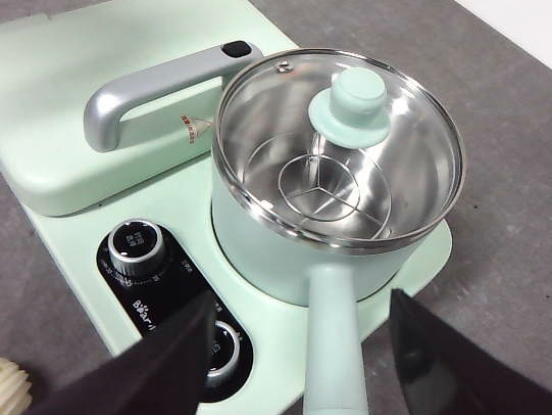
<question>which is nearer, the spot at [318, 127] or the spot at [505, 402]</question>
<answer>the spot at [505, 402]</answer>
<question>Length of the straight line joining the spot at [80, 195] and the spot at [113, 223]? No need to be exact. Spell it out.</question>
<answer>twenty-nine millimetres</answer>
<question>From the camera, how far is the spot at [113, 223]? No need to be exact. Spell it out.</question>
<answer>three hundred twenty-seven millimetres</answer>
<question>distance the spot at [32, 205] and the spot at [505, 402]
No need to be exact. Spell it out.</question>
<answer>three hundred sixteen millimetres</answer>
<question>How far into the scene is the spot at [80, 195], counting from the camera? No need to be exact. Spell it out.</question>
<answer>three hundred fifteen millimetres</answer>
<question>What distance separates the spot at [32, 205] from the camera? No need to be exact. Spell it out.</question>
<answer>three hundred sixteen millimetres</answer>
